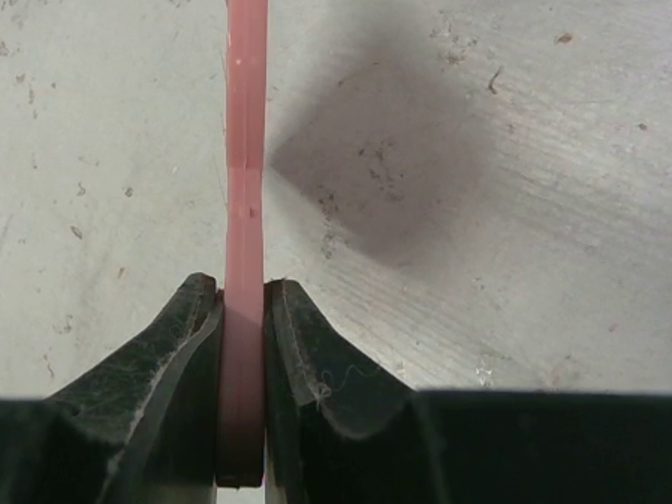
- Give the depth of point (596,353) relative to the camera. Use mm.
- About 241 mm.
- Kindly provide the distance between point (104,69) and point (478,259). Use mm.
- About 232 mm.
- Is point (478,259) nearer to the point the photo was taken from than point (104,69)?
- Yes.
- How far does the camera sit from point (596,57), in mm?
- About 242 mm.
